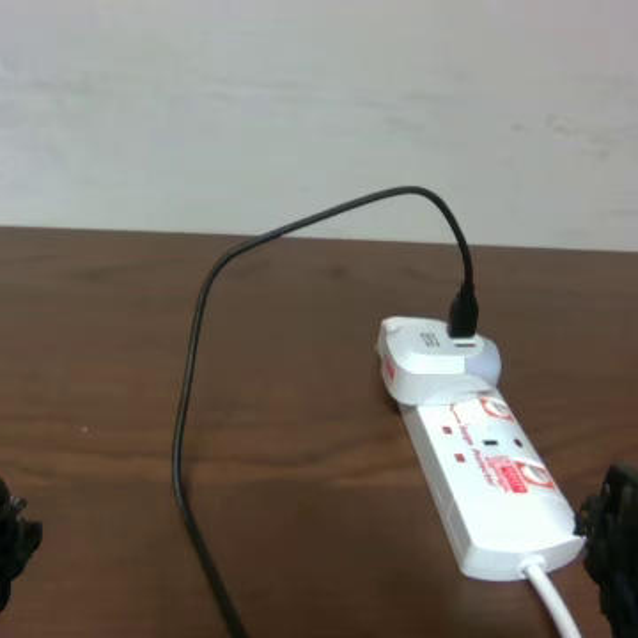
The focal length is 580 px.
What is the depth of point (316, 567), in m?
0.275
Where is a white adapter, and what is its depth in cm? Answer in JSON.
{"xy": [504, 507], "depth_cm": 28.5}
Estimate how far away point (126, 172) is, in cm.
57.5
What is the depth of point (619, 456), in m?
0.359
